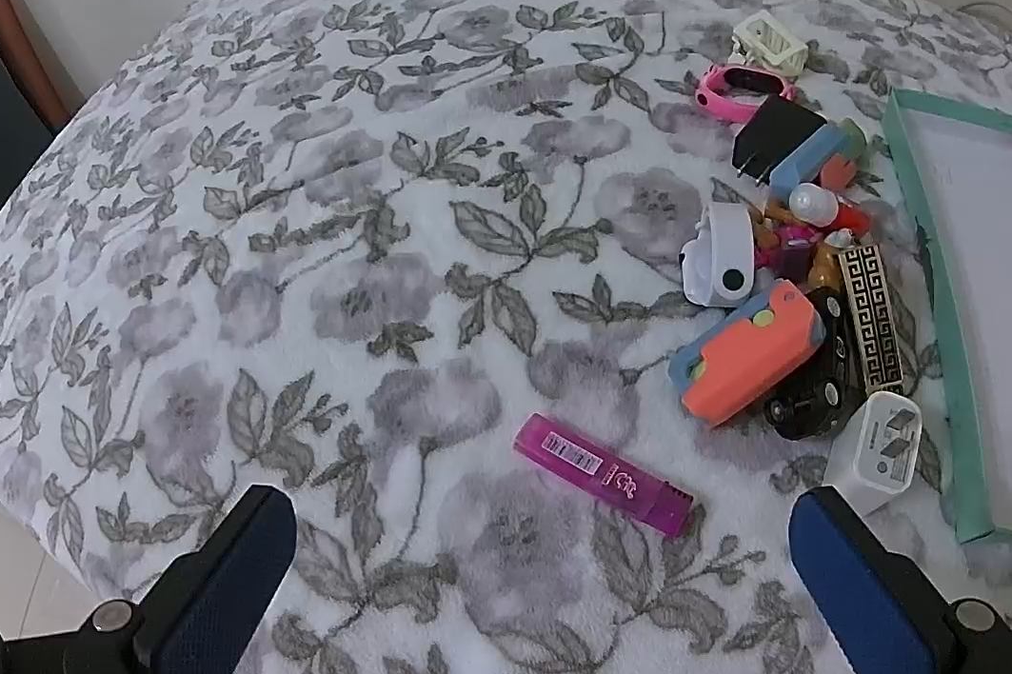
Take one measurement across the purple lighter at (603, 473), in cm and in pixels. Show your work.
Actual size ≈ 8.0 cm
Opposite edges: (521, 428), (685, 519)
Size in pixels = sqrt((685 - 521)^2 + (519 - 428)^2) = 188 px
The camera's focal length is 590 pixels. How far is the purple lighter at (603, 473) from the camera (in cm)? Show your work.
Depth = focal length * actual size / size in pixels = 590 * 8.0 / 188 = 25.1 cm
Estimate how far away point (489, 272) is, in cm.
31.0
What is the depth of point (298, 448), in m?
0.269
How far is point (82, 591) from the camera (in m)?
0.232
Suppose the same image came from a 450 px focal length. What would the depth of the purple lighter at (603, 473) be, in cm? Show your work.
Depth = focal length * actual size / size in pixels = 450 * 8.0 / 188 = 19.1 cm
